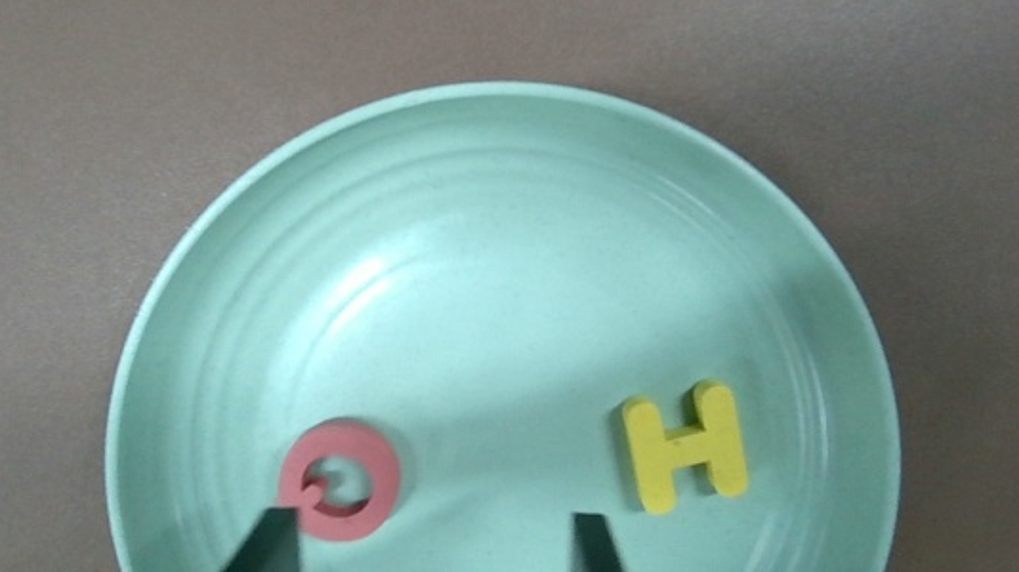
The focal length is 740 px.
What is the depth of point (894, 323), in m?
0.208
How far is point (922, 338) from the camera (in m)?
0.208
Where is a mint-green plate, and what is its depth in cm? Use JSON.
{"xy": [460, 267], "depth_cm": 20.3}
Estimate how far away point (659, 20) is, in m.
0.198
